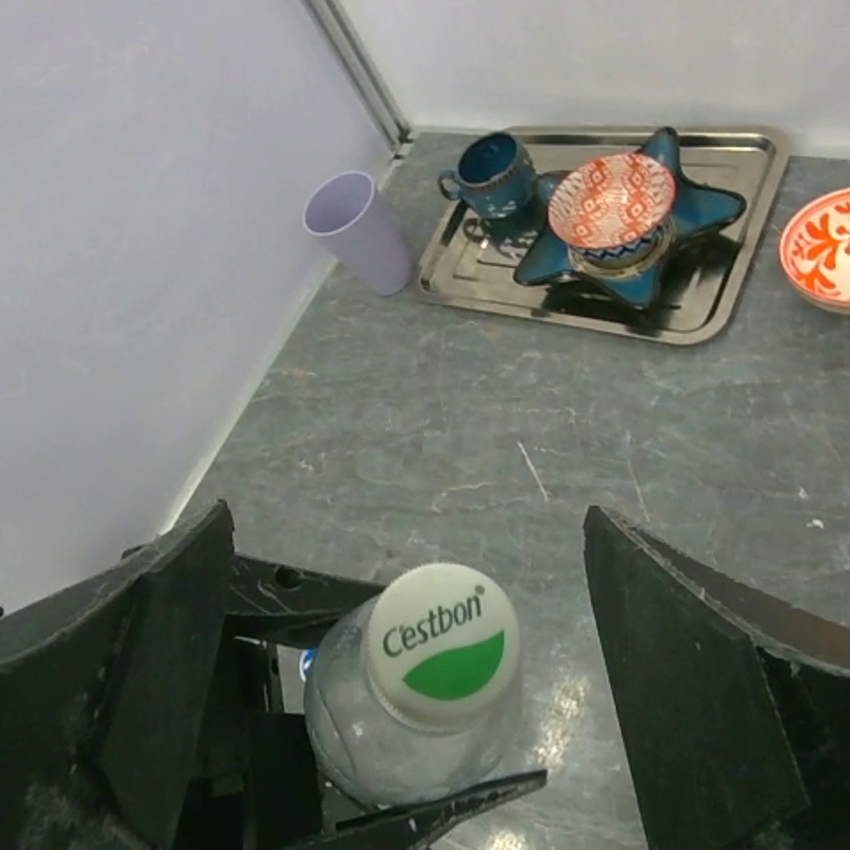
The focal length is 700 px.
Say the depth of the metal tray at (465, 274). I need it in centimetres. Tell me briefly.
The estimated depth of the metal tray at (465, 274) from the camera is 78.2 cm.
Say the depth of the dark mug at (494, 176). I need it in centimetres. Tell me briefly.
The estimated depth of the dark mug at (494, 176) from the camera is 74.4 cm.
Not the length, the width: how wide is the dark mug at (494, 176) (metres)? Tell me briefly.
The span of the dark mug at (494, 176) from edge to edge is 0.082 m.
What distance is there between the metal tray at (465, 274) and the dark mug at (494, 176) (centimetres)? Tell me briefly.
Going straight from the metal tray at (465, 274) to the dark mug at (494, 176) covers 10.8 cm.
